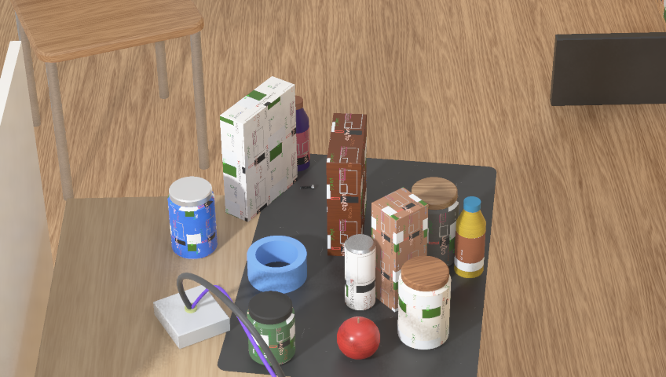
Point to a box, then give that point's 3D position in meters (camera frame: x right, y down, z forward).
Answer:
[397, 239], at (0.107, 0.086, 2.722)

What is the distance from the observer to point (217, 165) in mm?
4451

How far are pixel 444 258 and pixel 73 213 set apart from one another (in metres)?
0.710

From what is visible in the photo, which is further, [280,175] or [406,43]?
[406,43]

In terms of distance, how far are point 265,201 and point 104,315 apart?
407 mm

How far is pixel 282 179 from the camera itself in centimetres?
307.9

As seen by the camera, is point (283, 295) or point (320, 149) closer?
point (283, 295)

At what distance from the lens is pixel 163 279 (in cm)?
289.4

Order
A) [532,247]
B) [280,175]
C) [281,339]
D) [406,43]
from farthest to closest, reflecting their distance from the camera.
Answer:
1. [406,43]
2. [532,247]
3. [280,175]
4. [281,339]

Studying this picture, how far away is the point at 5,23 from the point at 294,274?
2517 mm

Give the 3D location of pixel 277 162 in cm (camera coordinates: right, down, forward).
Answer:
(-10.4, -4.8, 304.3)

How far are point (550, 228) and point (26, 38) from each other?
4.959 ft

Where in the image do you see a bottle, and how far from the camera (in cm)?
(470, 239), 283.7 cm

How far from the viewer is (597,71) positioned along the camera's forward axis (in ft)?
15.094

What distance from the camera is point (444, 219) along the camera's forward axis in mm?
2836

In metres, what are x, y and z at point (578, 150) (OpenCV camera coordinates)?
(0.679, -0.105, 4.493)

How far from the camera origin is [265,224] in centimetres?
302.0

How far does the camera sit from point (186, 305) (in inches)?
108.77

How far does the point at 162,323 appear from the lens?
9.144 ft
